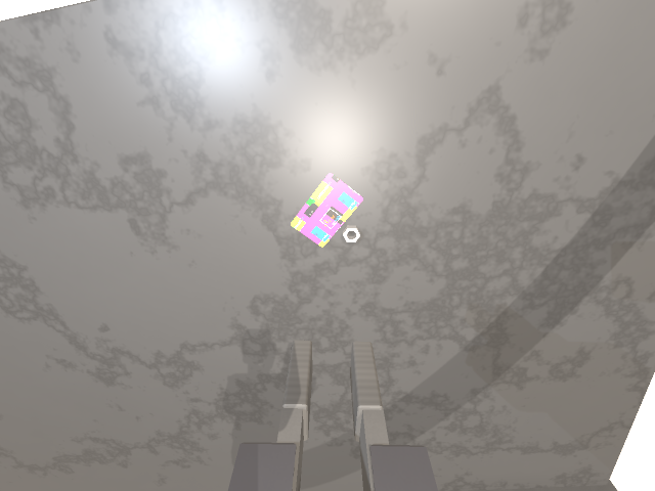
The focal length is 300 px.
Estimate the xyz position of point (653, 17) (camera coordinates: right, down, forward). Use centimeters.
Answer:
(31.0, -21.7, 28.1)

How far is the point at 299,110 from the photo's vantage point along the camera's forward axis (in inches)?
12.87

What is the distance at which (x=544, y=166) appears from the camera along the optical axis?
1.122 ft

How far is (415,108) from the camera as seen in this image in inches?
12.67

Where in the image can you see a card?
[326, 210]

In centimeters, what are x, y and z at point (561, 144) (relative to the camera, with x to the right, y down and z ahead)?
(26.3, -11.3, 33.2)

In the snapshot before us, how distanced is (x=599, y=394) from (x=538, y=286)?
263 mm

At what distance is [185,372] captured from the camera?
509 millimetres

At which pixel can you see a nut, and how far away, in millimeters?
[348,237], 381 millimeters

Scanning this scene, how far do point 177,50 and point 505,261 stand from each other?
46.2cm

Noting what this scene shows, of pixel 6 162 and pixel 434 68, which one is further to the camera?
pixel 6 162

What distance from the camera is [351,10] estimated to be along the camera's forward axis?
287 millimetres

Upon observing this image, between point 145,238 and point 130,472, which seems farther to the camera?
point 130,472

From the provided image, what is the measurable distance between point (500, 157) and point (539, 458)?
0.60m

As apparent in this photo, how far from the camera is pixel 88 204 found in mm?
383

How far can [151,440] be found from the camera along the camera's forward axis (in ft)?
1.95

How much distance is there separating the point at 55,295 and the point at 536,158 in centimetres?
68.4

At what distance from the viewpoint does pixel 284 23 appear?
11.55 inches

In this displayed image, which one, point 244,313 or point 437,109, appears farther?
point 244,313
